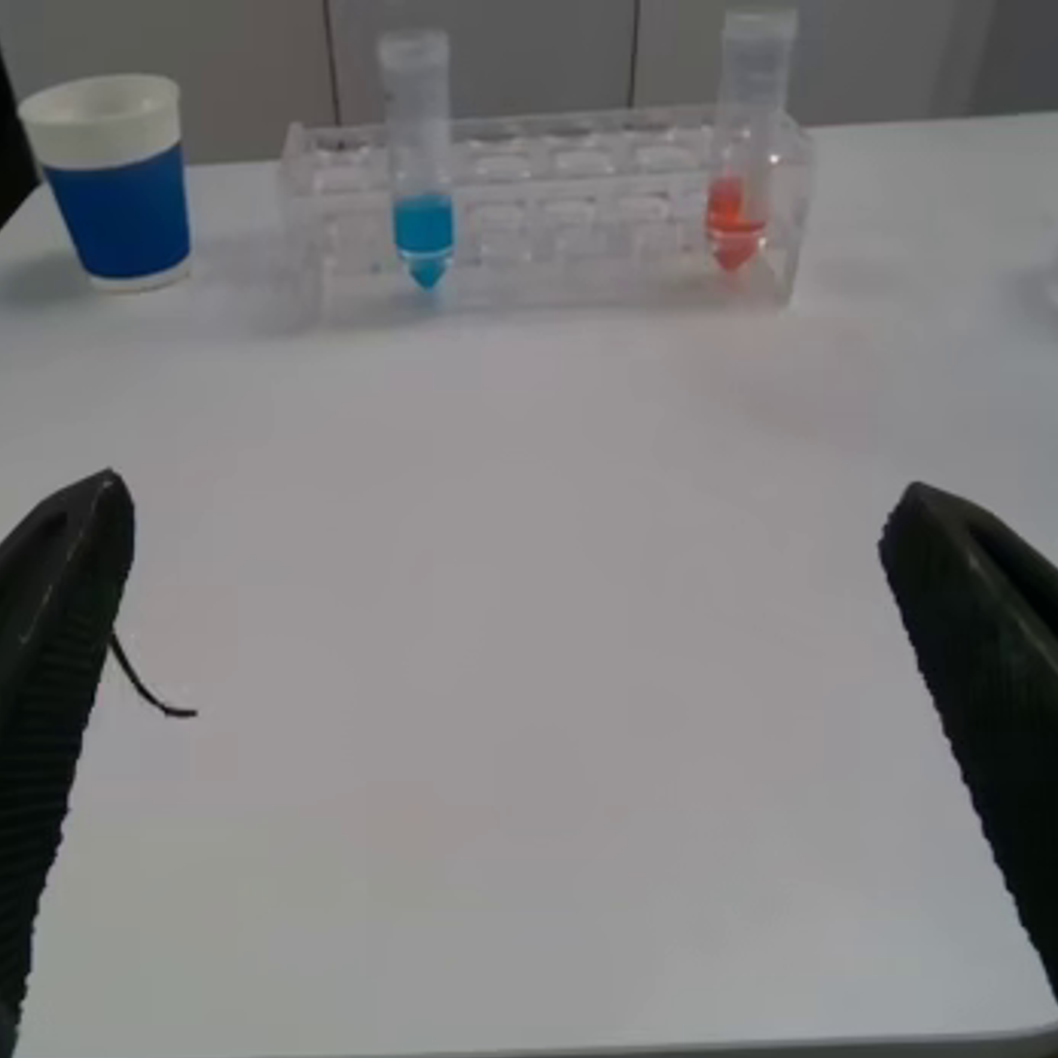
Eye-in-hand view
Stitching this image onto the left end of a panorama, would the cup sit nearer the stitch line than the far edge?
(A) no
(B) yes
A

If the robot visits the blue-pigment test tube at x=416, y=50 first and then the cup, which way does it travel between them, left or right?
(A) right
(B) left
B

